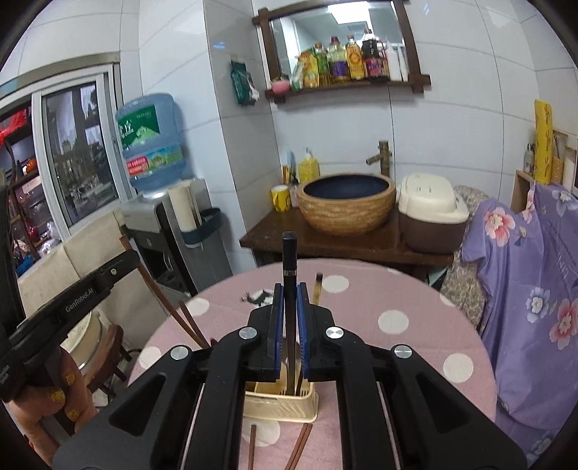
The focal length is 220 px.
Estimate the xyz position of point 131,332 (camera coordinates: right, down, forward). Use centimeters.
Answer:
(-79.9, 49.9, 82.9)

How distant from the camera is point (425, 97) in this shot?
69.6cm

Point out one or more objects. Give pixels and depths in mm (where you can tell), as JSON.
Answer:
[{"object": "black chopstick", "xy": [289, 260]}, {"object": "cream plastic utensil holder", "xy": [282, 402], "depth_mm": 207}]

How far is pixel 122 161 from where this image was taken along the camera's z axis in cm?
79.9

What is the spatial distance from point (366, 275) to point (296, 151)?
2.466ft

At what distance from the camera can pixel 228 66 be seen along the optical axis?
0.684m

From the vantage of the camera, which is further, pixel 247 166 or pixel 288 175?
pixel 288 175

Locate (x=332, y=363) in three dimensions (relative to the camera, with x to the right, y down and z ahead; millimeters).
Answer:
(15, 45, 66)

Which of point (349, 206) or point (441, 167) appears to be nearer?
point (349, 206)

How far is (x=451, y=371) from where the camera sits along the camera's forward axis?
26.9cm

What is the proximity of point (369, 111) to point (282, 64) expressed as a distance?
489 mm

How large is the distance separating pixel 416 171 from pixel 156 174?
110.4cm

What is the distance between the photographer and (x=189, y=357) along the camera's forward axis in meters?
0.061

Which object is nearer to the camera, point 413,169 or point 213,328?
point 213,328

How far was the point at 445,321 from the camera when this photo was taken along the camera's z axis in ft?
1.219

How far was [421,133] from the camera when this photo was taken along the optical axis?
2.585 ft

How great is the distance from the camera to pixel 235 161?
2.706ft

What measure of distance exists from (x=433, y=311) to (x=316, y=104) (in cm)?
95.5
